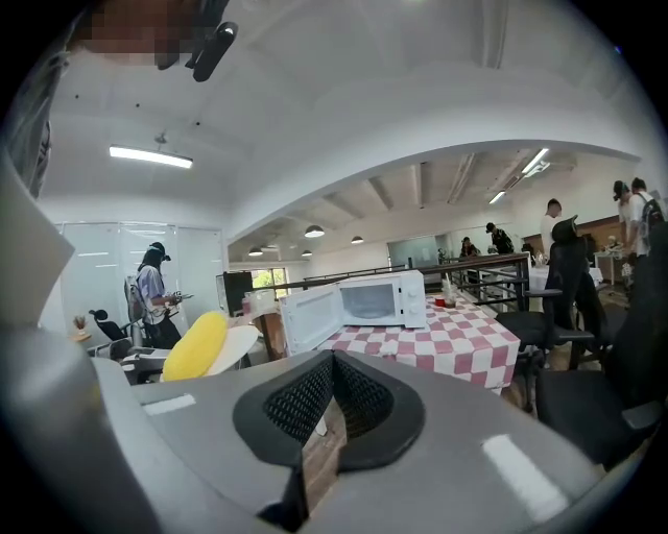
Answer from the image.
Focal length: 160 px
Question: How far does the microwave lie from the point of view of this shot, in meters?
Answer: The camera is 0.76 m from the microwave.

